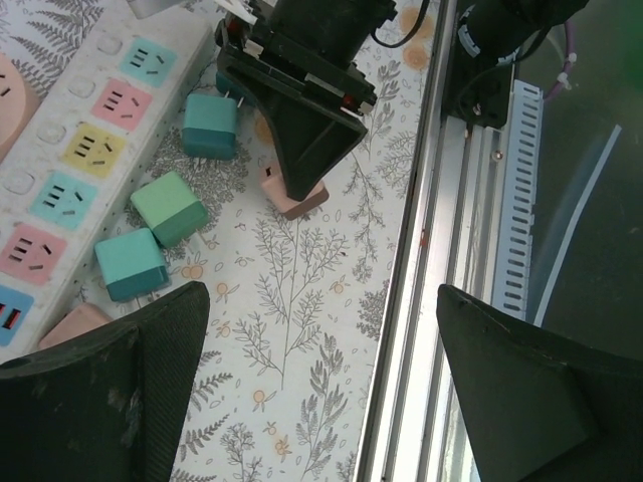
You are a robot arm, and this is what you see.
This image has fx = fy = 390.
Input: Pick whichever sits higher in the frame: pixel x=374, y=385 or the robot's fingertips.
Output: the robot's fingertips
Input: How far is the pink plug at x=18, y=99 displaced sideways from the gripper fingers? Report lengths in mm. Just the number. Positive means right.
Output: -220
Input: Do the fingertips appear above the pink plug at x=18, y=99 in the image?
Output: no
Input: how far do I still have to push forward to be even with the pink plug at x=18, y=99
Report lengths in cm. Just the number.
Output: 17.5
